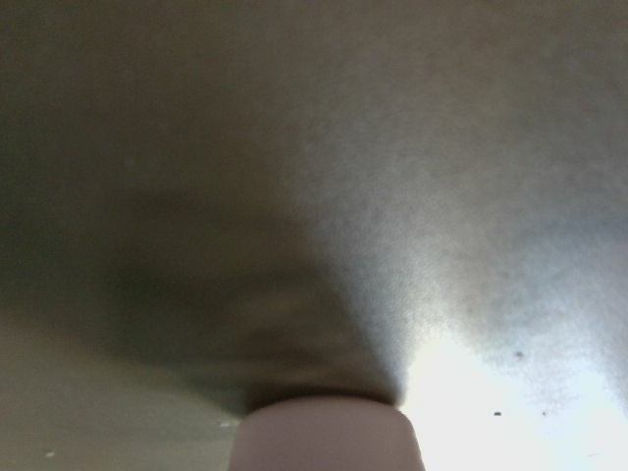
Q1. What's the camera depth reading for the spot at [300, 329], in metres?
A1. Looks like 0.10 metres.

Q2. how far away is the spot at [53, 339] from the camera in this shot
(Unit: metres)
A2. Close to 0.10 metres.

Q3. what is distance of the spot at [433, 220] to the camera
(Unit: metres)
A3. Approximately 0.07 metres.

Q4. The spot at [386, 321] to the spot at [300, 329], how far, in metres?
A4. It comes to 0.02 metres.

